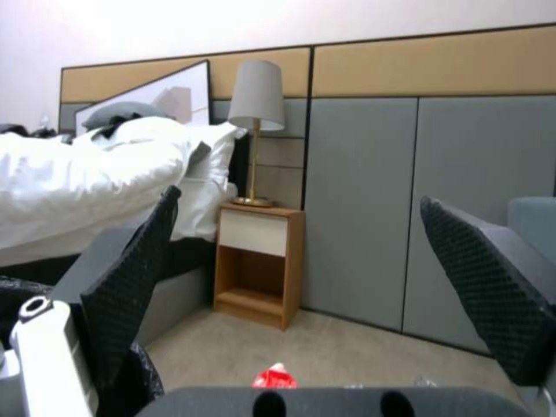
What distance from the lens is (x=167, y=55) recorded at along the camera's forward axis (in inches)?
77.03

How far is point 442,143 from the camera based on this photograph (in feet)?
4.395

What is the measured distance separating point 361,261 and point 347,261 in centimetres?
7.3

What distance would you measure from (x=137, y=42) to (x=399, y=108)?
1.841 metres

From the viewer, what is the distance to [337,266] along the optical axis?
1.547 metres

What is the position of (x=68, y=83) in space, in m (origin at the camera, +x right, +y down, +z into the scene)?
(-1.711, -0.773, 2.270)

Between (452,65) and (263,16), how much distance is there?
1.056 metres

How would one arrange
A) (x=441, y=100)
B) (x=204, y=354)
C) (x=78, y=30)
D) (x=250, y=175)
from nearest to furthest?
(x=204, y=354) → (x=441, y=100) → (x=250, y=175) → (x=78, y=30)

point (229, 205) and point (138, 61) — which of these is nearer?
point (229, 205)

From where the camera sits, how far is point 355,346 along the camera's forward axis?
4.152 feet

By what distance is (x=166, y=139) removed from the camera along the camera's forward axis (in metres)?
1.221

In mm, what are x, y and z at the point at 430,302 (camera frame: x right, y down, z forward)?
(744, 338, 1376)

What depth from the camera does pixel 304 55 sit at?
1.595m

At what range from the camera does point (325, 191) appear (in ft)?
5.107

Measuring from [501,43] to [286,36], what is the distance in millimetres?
1056

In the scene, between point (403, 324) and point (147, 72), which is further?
point (147, 72)

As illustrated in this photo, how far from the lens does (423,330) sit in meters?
1.395

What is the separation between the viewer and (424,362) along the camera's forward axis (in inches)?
46.42

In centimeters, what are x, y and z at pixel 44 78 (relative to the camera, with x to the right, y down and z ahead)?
(-204.0, -86.1, 242.5)

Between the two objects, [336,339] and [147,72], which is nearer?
[336,339]

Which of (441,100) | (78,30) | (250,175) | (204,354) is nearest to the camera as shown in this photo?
(204,354)

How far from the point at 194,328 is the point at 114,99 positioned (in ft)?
4.868

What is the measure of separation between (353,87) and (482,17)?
620mm
